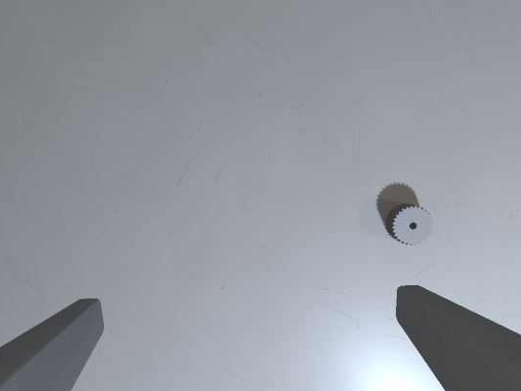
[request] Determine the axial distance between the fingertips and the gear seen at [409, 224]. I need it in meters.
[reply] Approximately 0.173 m.
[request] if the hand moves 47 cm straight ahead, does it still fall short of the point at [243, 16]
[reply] No
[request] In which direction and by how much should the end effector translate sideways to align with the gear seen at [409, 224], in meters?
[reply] 0.148 m right, roughly.
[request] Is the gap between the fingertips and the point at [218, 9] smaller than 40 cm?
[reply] Yes
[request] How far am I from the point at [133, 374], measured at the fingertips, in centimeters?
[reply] Close to 26.7 cm.
